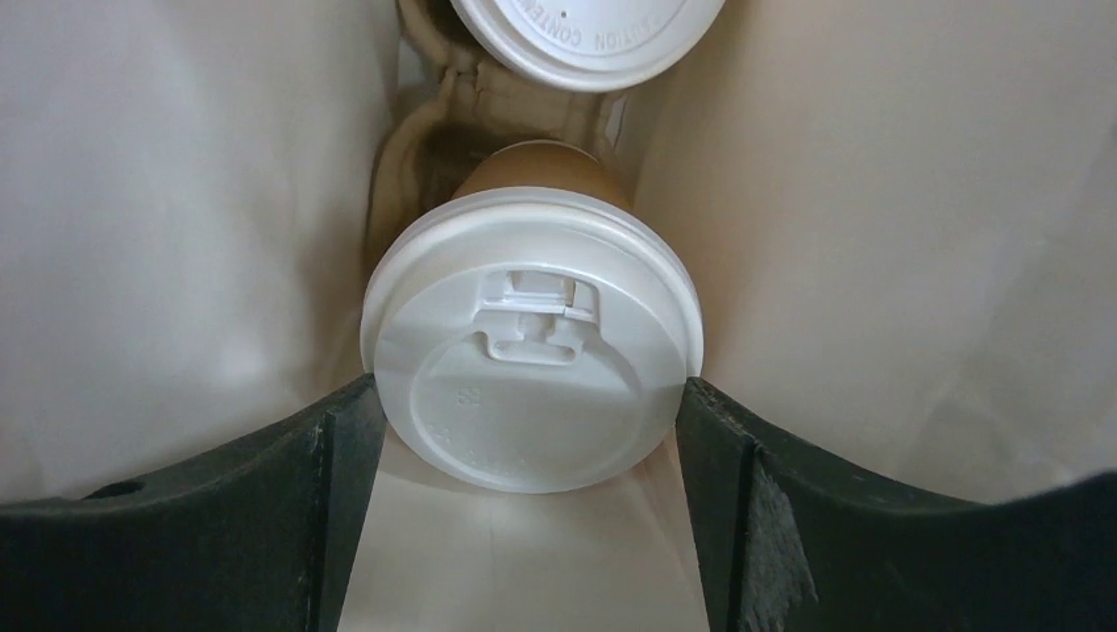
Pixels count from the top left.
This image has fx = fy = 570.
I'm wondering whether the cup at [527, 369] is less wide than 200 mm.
yes
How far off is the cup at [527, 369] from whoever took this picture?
Approximately 138 mm.
